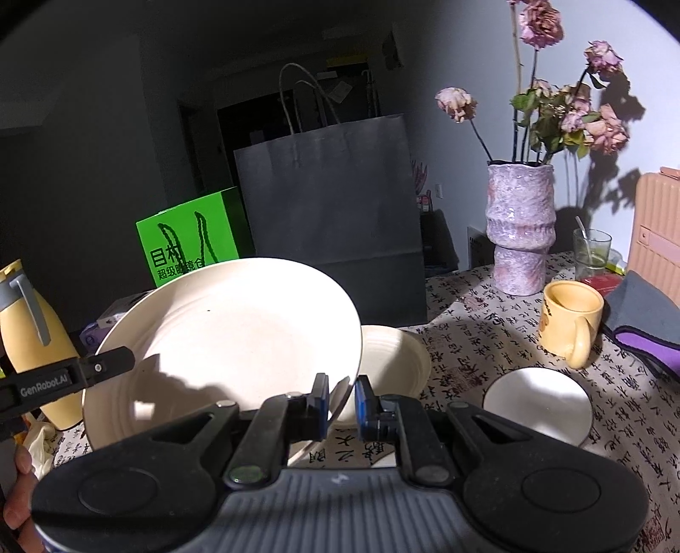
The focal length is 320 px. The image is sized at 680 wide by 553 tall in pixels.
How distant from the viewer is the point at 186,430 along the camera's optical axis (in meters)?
0.070

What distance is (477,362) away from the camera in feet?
1.346

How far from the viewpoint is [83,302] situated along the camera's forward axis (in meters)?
2.569

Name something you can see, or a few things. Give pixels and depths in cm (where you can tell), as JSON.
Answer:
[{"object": "vase", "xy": [521, 230], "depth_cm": 47.3}, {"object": "pink suitcase", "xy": [659, 238]}, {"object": "grey paper bag", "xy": [332, 221], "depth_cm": 46.3}, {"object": "small white bowl", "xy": [538, 404], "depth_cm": 27.7}, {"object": "yellow mug", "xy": [570, 321], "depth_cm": 33.7}, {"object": "patterned tablecloth", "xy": [468, 340], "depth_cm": 46.1}]

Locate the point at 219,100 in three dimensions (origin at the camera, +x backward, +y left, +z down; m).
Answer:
(-3.634, 1.758, -3.001)

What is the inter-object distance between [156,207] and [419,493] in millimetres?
3007

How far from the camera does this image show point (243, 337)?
0.701 feet

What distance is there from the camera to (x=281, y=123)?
161.96 inches

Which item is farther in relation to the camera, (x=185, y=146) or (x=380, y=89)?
(x=185, y=146)

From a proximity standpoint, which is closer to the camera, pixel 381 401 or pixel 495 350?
pixel 381 401

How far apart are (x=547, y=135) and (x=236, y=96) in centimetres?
467.6

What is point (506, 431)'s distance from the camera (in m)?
0.067

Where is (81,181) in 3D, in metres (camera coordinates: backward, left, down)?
(-2.091, 2.490, -1.210)

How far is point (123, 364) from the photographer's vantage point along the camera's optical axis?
187 millimetres

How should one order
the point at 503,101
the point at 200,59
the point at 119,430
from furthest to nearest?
1. the point at 200,59
2. the point at 503,101
3. the point at 119,430

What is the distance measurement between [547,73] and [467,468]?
1047 mm

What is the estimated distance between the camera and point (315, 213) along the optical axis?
46.1cm

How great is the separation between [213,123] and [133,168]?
2124mm
